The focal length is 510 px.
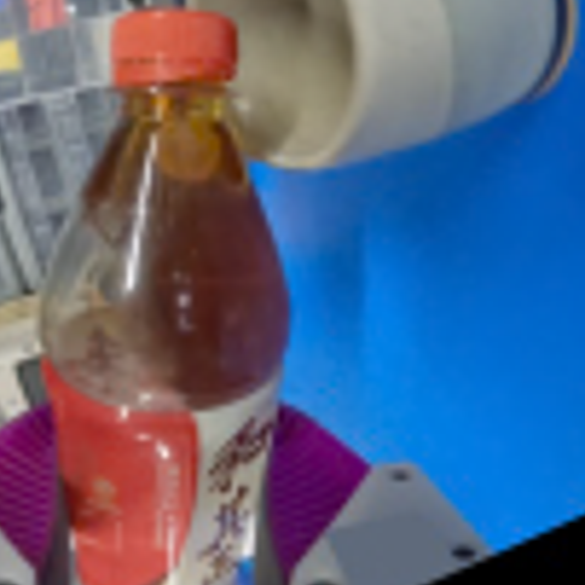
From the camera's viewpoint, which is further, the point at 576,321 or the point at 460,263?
the point at 460,263

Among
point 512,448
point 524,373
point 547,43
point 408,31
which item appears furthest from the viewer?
point 512,448

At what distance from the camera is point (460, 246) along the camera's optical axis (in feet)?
0.771

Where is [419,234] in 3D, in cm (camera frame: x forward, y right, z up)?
(25.7, 6.7, 2.7)

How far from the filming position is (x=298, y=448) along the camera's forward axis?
122 mm

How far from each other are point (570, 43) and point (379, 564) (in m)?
0.154

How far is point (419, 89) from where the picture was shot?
0.101 meters

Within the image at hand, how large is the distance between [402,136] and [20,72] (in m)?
0.303

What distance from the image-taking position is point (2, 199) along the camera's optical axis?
1.217 ft

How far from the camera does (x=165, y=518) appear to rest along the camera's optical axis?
0.344ft

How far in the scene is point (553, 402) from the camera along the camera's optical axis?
0.212 metres

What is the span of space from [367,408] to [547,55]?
291mm

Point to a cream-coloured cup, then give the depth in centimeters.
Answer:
(385,14), 8.6 centimeters

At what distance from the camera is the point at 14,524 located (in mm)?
80

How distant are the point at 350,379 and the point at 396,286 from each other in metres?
0.115

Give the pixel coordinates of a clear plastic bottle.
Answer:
(165,333)

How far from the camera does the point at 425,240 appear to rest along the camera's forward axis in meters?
0.256

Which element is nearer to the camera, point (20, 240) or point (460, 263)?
point (460, 263)

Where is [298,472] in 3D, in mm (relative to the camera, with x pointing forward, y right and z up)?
(113, 3, -42)
